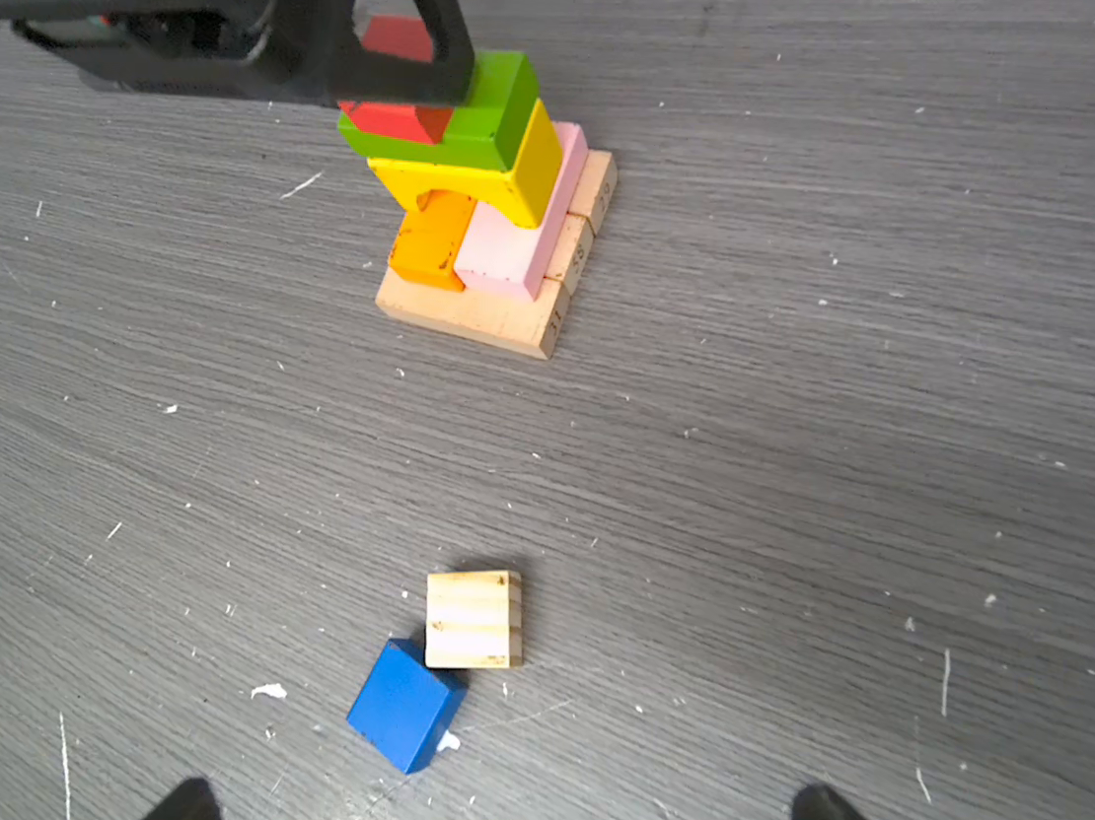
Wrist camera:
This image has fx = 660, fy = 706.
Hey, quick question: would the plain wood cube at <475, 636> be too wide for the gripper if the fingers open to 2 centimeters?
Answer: Yes.
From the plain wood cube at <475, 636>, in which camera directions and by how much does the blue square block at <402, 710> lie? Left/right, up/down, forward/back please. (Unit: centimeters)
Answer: 2.4 to the left, 2.3 down, 0.1 forward
